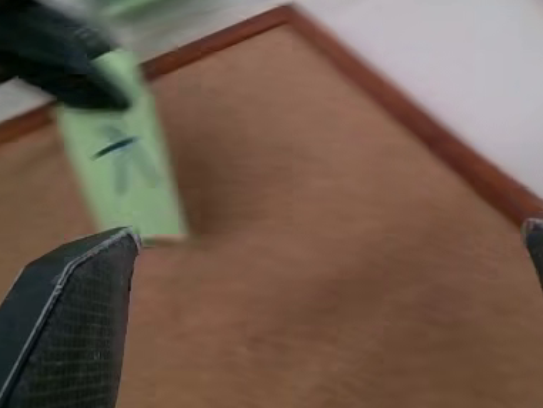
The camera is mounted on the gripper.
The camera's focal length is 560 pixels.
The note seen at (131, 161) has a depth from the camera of 223 millimetres.
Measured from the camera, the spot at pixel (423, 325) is 232 millimetres away.
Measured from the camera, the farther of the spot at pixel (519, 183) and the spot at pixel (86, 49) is the spot at pixel (519, 183).
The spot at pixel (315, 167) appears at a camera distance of 299 millimetres.
